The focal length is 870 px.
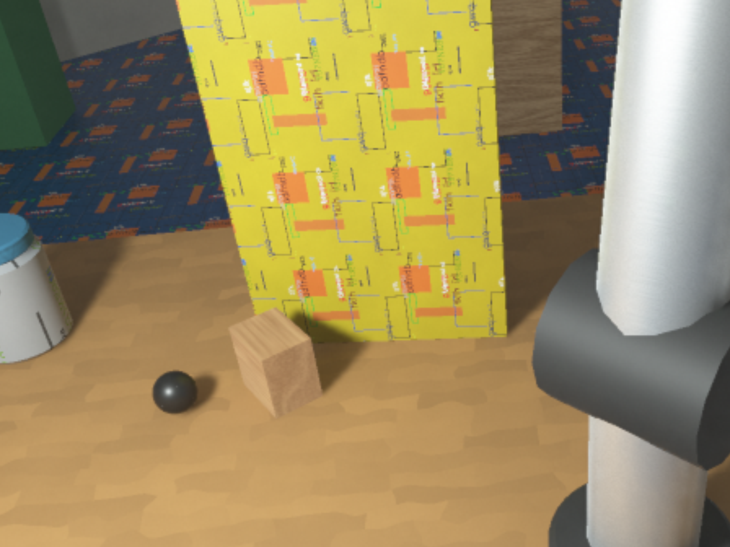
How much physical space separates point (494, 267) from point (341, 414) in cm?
16.2

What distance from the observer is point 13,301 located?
0.732 m

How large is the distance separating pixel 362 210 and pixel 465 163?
0.086 metres

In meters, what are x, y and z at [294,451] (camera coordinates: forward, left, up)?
(0.621, 0.050, -0.127)

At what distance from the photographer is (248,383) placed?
0.684 m

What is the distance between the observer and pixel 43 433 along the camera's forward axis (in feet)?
2.226

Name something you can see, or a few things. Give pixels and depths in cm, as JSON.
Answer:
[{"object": "box", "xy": [357, 142], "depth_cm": 62.8}, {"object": "block", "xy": [276, 362], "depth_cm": 63.3}, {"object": "ball", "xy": [175, 393], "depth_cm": 65.6}]

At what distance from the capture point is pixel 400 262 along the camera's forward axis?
67.7cm

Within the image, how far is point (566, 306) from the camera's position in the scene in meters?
0.393

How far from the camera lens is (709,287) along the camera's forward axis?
0.351 meters

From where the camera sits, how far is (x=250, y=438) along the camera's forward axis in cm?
64.0

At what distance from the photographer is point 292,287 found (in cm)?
70.2

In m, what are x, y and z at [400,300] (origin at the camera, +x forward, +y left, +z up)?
(0.696, -0.028, -0.022)
